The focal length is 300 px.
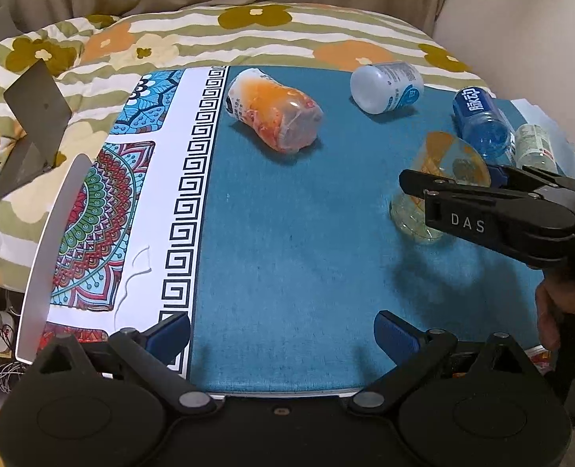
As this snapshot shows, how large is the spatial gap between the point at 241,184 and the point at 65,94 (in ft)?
2.743

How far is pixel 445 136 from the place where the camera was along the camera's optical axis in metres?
0.196

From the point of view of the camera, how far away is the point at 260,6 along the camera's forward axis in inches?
35.09

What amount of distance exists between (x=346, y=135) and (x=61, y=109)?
0.744m

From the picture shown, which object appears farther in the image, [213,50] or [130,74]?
[213,50]

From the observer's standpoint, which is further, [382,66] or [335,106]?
[335,106]

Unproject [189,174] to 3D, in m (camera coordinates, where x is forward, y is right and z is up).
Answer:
(0.262, -0.091, 0.056)

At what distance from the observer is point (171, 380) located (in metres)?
0.065

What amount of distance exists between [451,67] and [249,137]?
920 mm

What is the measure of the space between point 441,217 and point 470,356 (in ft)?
0.290

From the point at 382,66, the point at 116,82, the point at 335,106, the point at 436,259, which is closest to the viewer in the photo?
the point at 436,259

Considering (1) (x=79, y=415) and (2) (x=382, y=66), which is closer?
(1) (x=79, y=415)

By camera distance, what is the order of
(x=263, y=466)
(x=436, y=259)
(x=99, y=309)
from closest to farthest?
(x=263, y=466) → (x=99, y=309) → (x=436, y=259)

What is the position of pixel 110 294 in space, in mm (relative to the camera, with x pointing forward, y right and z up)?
(199, -139, -46)

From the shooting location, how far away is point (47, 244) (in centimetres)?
18.1

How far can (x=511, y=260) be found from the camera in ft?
0.797

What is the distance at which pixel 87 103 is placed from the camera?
24.64 inches

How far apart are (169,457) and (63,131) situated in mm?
800

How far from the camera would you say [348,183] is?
0.269m

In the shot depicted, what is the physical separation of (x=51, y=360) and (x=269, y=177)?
8.99 inches

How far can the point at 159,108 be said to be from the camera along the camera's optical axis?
31.1cm

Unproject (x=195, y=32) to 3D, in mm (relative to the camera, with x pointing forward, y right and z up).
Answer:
(802, -307, 690)

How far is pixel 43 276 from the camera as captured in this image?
0.569 ft
